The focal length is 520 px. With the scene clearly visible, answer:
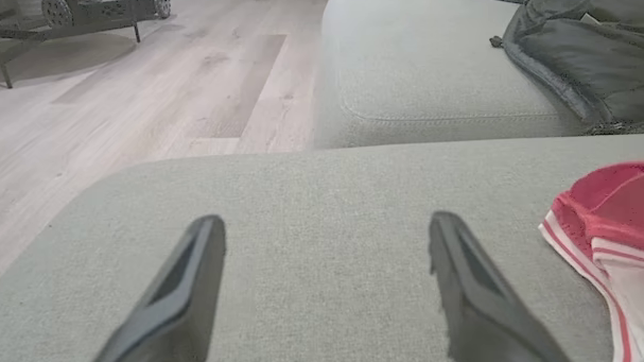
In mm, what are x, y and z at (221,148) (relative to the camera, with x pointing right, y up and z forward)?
(-281, 91, 1443)

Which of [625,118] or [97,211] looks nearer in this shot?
[97,211]

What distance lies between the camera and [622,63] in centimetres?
63.6

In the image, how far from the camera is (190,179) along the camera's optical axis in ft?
1.616

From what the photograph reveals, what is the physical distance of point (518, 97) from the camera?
689 mm

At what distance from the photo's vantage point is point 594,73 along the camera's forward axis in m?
0.641

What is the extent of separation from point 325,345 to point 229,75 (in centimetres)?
183.0

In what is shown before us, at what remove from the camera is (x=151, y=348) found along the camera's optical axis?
0.247 feet

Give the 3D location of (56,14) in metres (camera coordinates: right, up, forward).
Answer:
(-1.485, 0.931, 2.820)

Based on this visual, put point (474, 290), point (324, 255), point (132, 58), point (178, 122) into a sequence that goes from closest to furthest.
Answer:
point (474, 290) → point (324, 255) → point (178, 122) → point (132, 58)

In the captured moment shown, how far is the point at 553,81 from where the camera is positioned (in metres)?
0.670

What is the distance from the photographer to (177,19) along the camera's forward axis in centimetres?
296.4

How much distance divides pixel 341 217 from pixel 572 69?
1.433 feet

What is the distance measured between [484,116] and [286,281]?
17.21 inches

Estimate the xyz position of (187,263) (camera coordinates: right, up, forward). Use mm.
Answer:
(-24, -15, 93)

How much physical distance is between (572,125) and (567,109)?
23mm

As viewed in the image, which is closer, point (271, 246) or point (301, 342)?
point (301, 342)

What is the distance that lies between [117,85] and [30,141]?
486 mm

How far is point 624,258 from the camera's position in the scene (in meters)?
0.292

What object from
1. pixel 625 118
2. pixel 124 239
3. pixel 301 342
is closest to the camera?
pixel 301 342

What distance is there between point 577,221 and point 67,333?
0.326 metres

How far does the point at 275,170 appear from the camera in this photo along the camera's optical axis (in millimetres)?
496
